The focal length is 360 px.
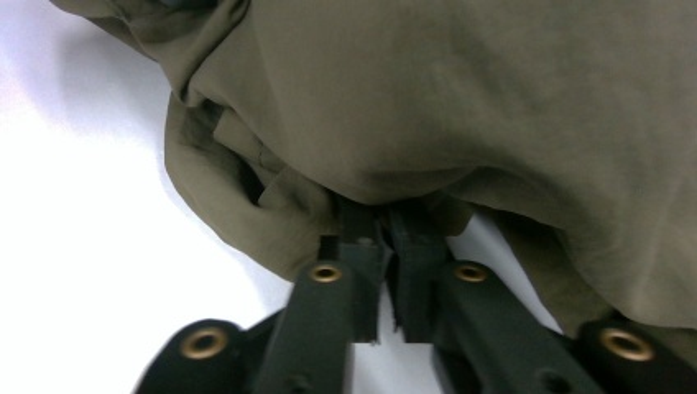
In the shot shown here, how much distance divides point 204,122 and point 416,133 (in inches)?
3.10

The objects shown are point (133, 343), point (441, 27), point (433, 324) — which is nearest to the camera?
point (441, 27)

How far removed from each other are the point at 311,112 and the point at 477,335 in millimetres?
55

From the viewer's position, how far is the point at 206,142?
0.383ft

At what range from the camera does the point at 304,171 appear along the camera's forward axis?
9.1cm

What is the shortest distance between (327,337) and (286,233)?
52 mm

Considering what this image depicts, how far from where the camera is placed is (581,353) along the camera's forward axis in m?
0.056

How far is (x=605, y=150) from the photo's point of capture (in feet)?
0.197

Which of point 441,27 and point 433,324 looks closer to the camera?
point 441,27

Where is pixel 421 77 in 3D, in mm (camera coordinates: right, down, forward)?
(13, -20, 61)

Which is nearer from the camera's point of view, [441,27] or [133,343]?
[441,27]

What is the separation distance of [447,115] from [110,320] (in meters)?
0.126

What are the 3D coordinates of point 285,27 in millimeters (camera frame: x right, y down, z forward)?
(-13, -36, 76)

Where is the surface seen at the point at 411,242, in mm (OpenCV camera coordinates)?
(14, 10, 78)

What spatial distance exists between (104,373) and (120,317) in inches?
0.67

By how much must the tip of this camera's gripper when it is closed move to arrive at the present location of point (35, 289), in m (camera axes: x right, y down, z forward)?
(-0.115, 0.025, 0.008)

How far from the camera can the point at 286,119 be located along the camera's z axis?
8.6cm

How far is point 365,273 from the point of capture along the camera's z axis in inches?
3.09

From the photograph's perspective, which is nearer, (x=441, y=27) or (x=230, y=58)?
(x=441, y=27)

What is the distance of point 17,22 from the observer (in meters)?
0.156

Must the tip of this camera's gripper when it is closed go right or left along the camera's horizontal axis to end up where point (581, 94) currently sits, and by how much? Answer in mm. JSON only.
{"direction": "right", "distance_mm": 27}

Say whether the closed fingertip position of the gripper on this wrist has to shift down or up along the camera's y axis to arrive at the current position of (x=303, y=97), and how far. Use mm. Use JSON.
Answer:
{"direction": "up", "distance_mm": 29}

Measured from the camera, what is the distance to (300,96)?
0.080 metres

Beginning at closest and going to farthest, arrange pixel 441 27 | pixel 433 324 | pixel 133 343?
1. pixel 441 27
2. pixel 433 324
3. pixel 133 343

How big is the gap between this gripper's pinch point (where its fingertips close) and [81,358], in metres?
0.105

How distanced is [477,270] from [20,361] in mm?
140

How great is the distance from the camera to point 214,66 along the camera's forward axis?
9.3 centimetres
